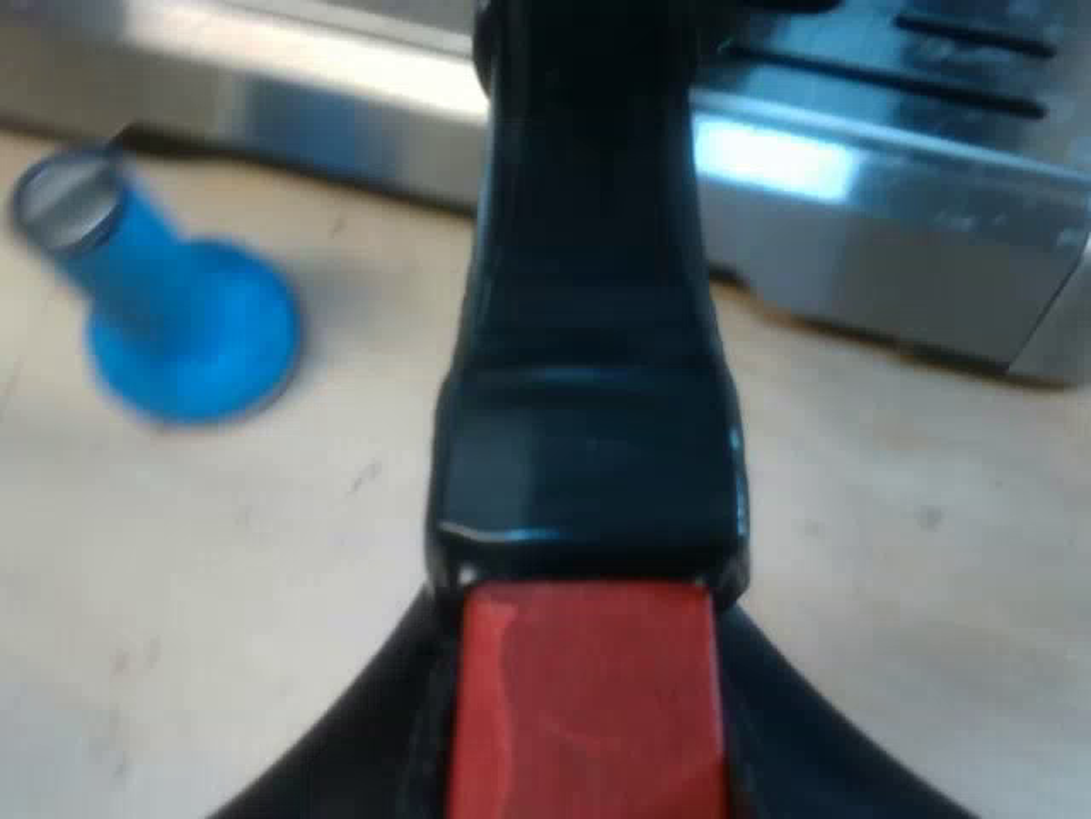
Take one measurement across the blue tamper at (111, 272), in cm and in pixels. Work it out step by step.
Physical size: about 7.3 cm
Endpoints: (12, 202), (279, 392)
Size in pixels = sqrt((279 - 12)^2 + (392 - 202)^2) = 328 px
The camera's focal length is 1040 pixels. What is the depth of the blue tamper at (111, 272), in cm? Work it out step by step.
Distance from the camera = focal length * physical size / size in pixels = 1040 * 7.3 / 328 = 23.1 cm
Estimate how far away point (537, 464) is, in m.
0.09
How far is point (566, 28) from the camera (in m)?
0.12
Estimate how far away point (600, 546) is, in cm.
8.5
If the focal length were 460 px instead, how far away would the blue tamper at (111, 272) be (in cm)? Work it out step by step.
Distance from the camera = focal length * physical size / size in pixels = 460 * 7.3 / 328 = 10.2 cm
